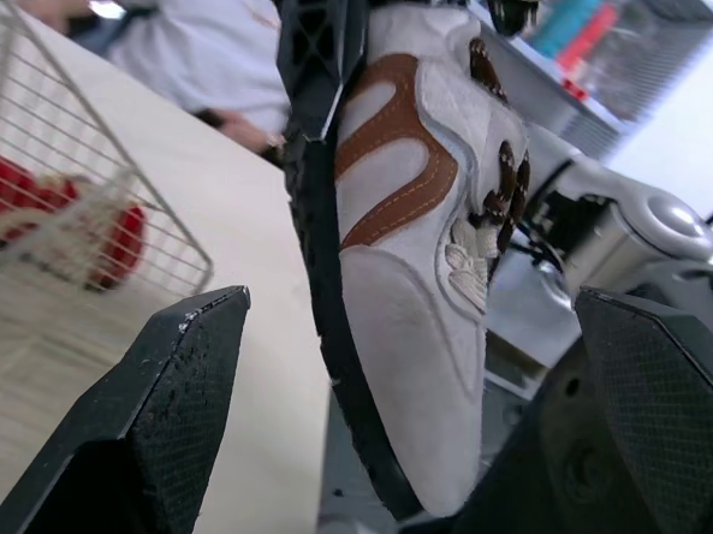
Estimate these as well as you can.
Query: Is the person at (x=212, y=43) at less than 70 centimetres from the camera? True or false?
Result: false
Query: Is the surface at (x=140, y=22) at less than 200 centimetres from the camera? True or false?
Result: true
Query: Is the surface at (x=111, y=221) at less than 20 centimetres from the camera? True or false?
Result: false
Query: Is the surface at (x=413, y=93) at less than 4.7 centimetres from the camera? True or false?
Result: false
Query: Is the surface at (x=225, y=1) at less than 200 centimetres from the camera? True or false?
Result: true
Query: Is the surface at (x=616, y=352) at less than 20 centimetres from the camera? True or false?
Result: true
